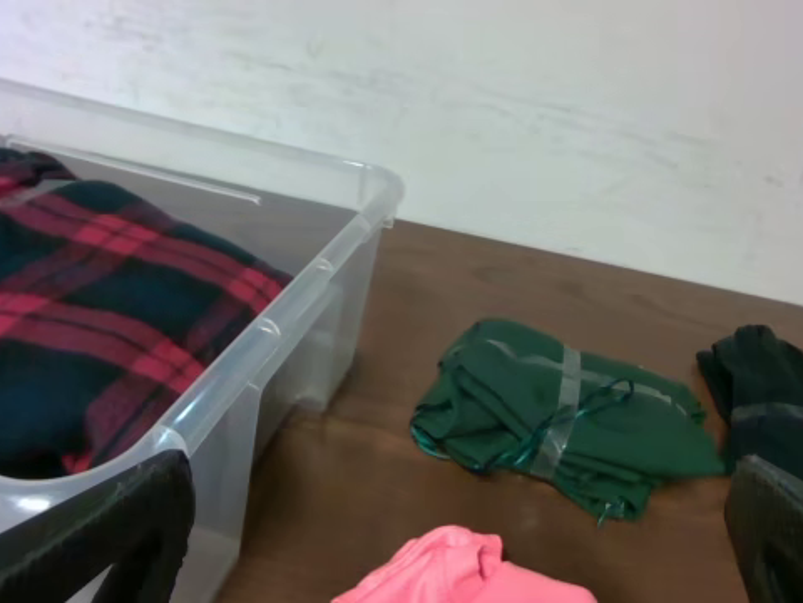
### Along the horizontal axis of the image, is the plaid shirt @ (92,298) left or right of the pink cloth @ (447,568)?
left

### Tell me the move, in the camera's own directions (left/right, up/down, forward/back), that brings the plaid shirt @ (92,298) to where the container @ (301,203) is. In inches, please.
2.3 inches right; 2.5 inches up; 4.7 inches forward

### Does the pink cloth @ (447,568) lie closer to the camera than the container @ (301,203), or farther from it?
closer

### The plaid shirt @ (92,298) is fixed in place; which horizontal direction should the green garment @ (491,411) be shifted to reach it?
left

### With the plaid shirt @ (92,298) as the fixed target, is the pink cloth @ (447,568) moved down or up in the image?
up

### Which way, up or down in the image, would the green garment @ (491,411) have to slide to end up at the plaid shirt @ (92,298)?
up

